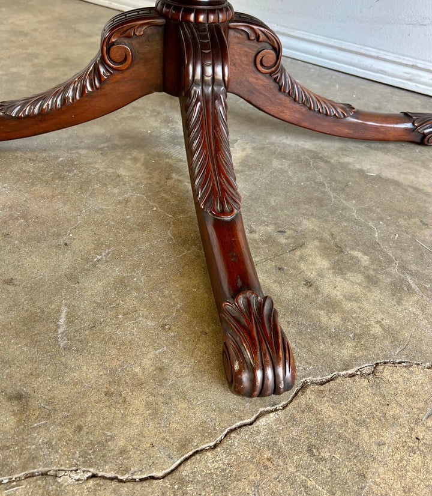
Q: Am I right that the carved claw foot near 255,347 is wider than 4 centimeters? (Y/N)
A: Y.
Q: How far away from the viewer does the carved claw foot near 255,347 sit?
A: 75.4 centimeters.
